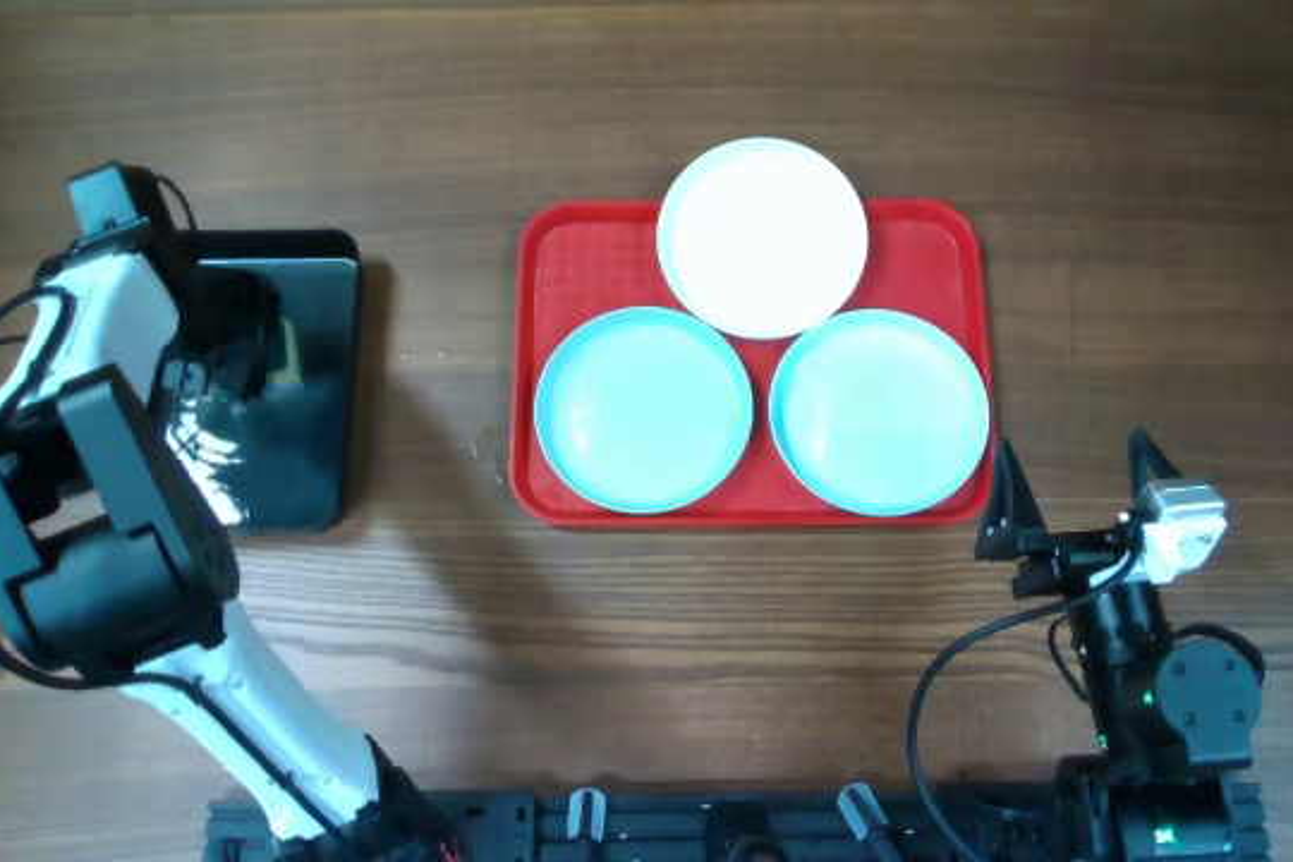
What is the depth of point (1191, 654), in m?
0.59
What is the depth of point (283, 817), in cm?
64.4
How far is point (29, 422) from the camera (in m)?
0.51
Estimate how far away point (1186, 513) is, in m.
0.70
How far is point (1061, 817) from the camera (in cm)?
70.0
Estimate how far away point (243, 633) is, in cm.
58.0
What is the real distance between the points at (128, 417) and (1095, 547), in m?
0.54
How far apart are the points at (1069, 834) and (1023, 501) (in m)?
0.22
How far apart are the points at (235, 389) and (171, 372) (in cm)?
5.3
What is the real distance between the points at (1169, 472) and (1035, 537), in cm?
11.8
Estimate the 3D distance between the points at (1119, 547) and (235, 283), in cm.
67.2
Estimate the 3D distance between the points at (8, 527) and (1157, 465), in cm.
66.1
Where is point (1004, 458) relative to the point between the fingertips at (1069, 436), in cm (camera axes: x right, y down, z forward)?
-5.0, 1.4, -2.0
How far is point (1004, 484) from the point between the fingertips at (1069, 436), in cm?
5.8
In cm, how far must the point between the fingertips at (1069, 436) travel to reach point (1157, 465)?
5.9
